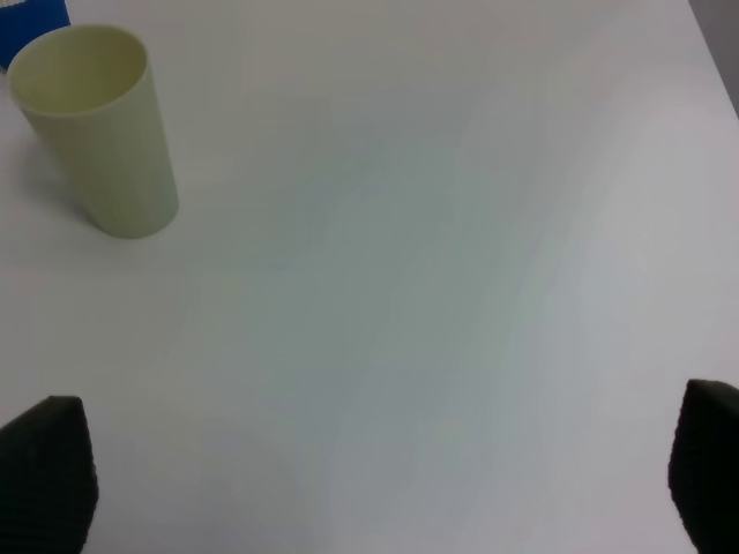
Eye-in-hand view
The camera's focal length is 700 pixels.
width of the pale green cup at <98, 132> - 6.3 centimetres
longest side of the pale green cup at <98, 132> - 13.0 centimetres
the paper cup at <118, 156> z distance from camera - 38.8 centimetres
real distance the pale green cup at <98, 132> to the paper cup at <118, 156> - 2.6 centimetres
